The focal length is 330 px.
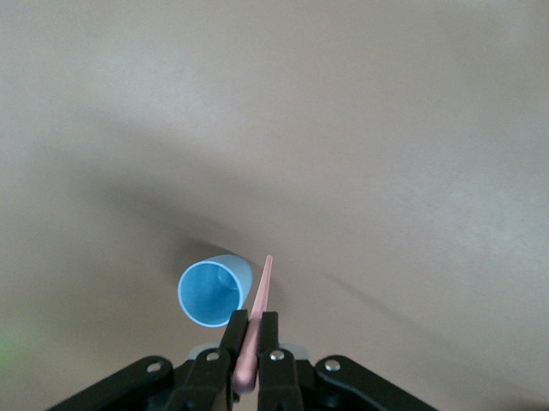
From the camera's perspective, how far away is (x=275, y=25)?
0.454m

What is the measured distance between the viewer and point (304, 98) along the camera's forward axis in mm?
453

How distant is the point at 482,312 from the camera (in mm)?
432

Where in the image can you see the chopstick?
(257, 312)

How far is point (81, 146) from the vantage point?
0.513 m

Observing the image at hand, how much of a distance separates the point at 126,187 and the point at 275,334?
44.1cm

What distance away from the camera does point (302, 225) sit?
463mm

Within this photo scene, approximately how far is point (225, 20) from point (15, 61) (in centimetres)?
34.9

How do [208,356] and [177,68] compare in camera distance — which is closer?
[208,356]

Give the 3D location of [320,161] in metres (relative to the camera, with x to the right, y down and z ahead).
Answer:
(0.060, -0.062, 0.454)

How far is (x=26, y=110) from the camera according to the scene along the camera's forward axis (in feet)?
1.724

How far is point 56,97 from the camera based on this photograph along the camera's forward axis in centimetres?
51.5

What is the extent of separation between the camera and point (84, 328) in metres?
0.530

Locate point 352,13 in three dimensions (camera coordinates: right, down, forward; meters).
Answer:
(0.100, -0.257, 0.436)

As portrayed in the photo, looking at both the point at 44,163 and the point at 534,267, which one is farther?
the point at 44,163

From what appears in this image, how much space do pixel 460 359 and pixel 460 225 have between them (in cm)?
18.0

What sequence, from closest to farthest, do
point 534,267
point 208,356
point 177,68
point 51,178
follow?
point 208,356
point 534,267
point 177,68
point 51,178

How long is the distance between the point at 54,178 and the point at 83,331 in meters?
0.251
